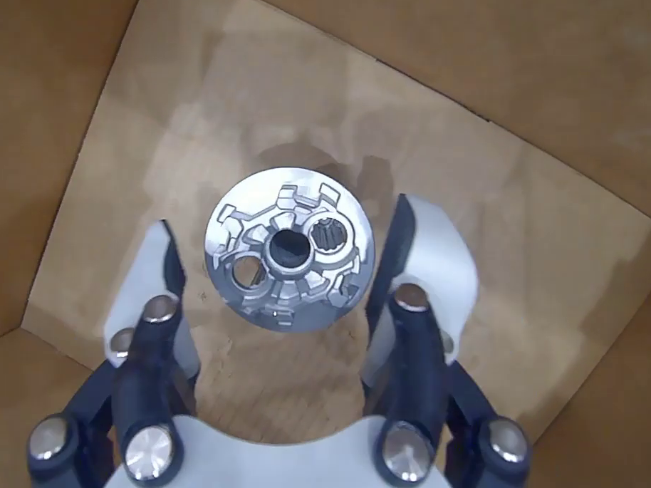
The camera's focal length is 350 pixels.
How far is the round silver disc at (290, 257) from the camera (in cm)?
12.1
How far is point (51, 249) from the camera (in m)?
0.185
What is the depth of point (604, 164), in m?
0.129
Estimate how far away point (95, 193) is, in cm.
17.7
